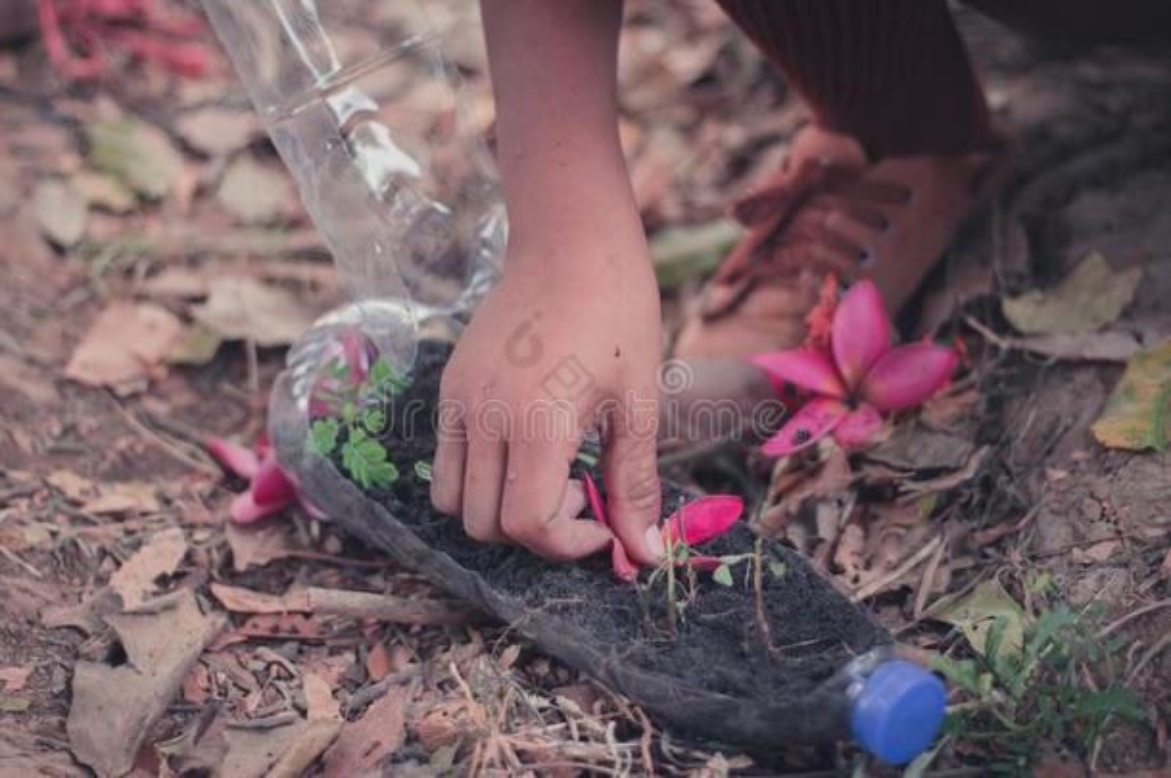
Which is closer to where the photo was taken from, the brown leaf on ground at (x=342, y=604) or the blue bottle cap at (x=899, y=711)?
the blue bottle cap
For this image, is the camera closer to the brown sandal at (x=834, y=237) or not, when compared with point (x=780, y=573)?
no
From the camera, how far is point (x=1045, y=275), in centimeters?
83.5 centimeters
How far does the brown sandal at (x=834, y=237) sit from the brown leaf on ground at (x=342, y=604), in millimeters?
266 millimeters
